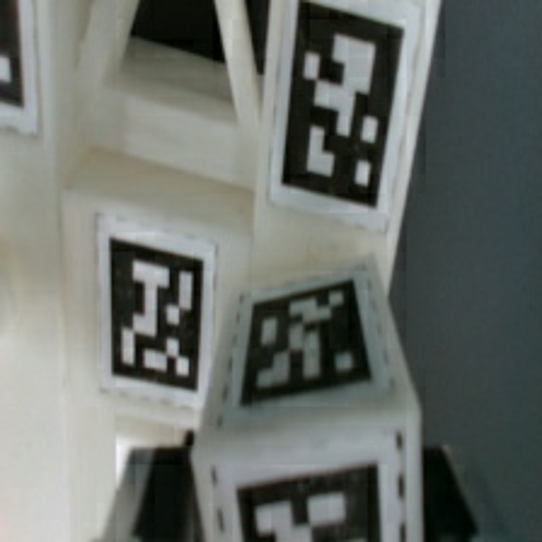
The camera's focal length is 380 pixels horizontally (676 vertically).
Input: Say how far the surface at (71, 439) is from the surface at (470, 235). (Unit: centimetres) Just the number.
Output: 17.7
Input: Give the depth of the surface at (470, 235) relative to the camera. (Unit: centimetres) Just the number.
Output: 18.9
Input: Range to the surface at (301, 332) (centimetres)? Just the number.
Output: 7.0
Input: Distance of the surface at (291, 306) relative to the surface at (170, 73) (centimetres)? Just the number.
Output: 5.1
